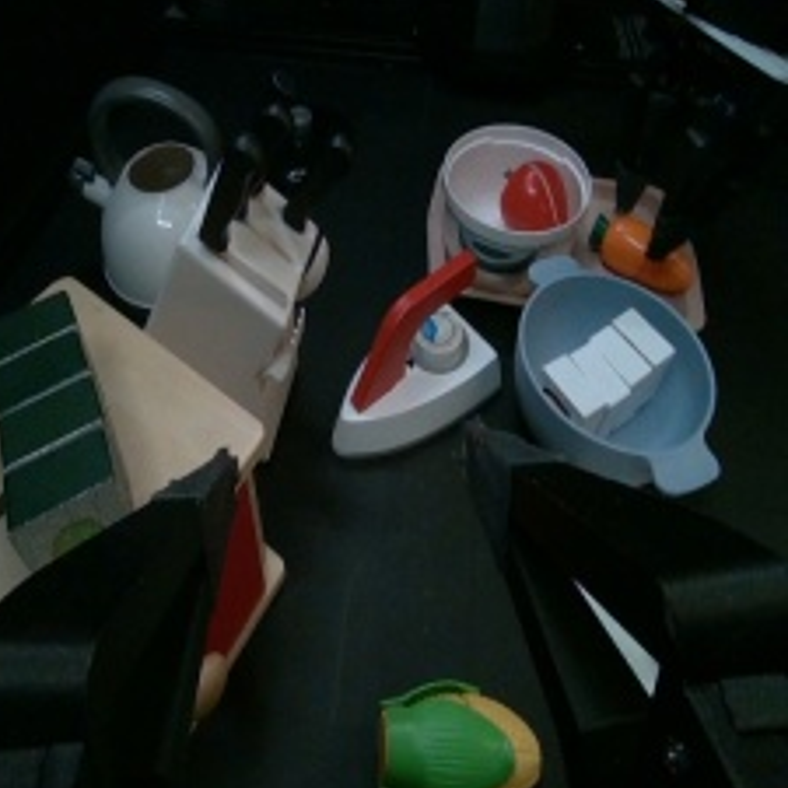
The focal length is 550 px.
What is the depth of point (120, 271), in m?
0.429
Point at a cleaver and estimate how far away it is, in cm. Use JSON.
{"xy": [232, 190], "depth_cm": 25.5}
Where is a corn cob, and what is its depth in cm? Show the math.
Position in the image: (453, 751)
Edges: (379, 749), (541, 749)
Span in pixels = 541 - 379 = 162 px
Physical span ~ 7.4 cm
Depth = focal length * physical span / span in pixels = 550 * 7.4 / 162 = 25.1 cm
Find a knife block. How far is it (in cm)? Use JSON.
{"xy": [257, 260], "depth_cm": 29.4}
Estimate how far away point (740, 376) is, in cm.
39.9
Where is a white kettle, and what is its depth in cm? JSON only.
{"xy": [141, 190], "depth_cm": 43.6}
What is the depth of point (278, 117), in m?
0.268
